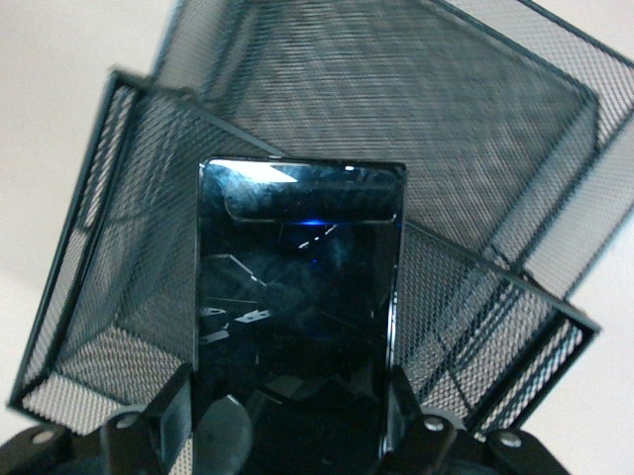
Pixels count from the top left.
* **depth of pixel (x=475, y=386) (cm):** 23.4
* **distance camera to pixel (x=250, y=191) (cm):** 12.8
* **pixel (x=533, y=32) depth estimate (cm):** 27.6
